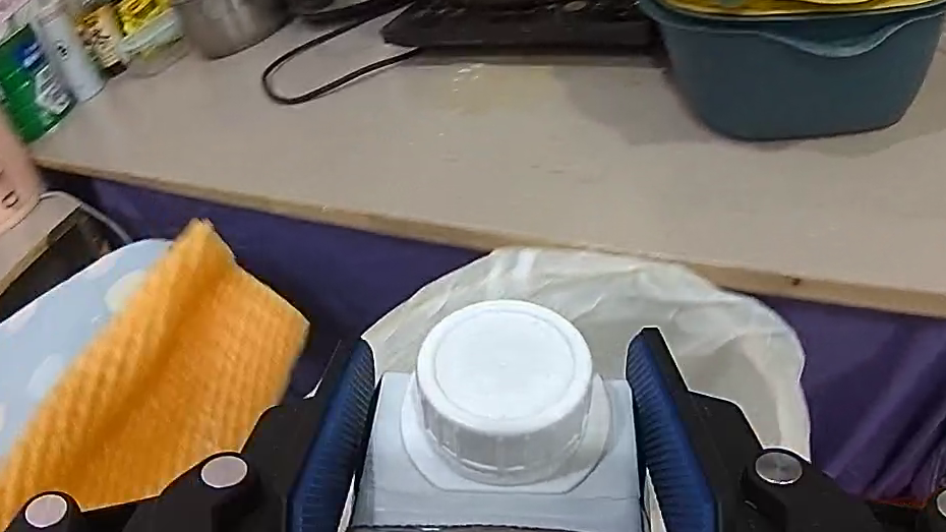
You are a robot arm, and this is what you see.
Operator: Estimate the distance between the camera and the white screw cap @ (500, 374).
Robot: 3.8 inches
Operator: What's the minimum gripper opening that fits around the white screw cap @ (500, 374)?
Robot: 1.1 inches
